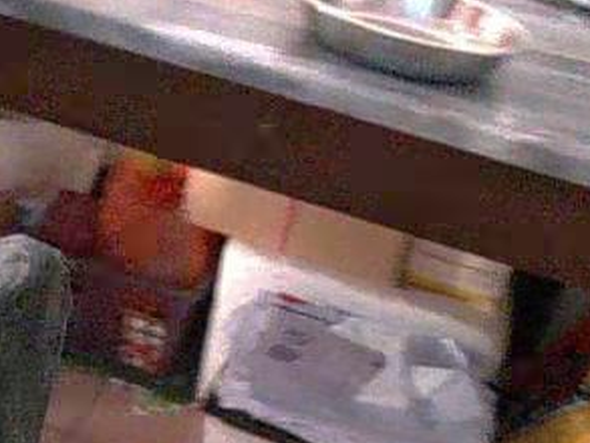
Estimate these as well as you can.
Q: Tell me the distance from the viewpoint to pixel (284, 127). Roughly is fine.
A: 50cm.
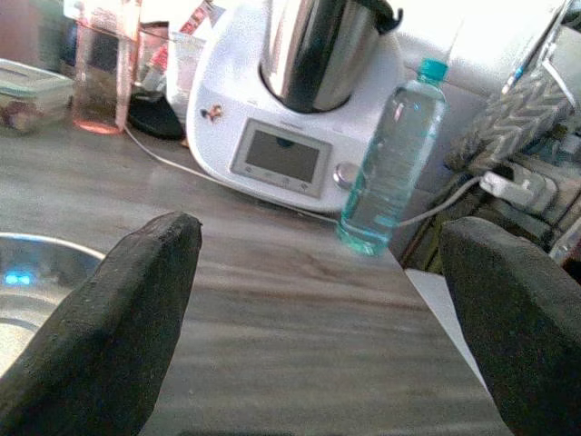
Q: Tell me the distance from the viewpoint to pixel (385, 71). Roughly is fine.
A: 57cm.
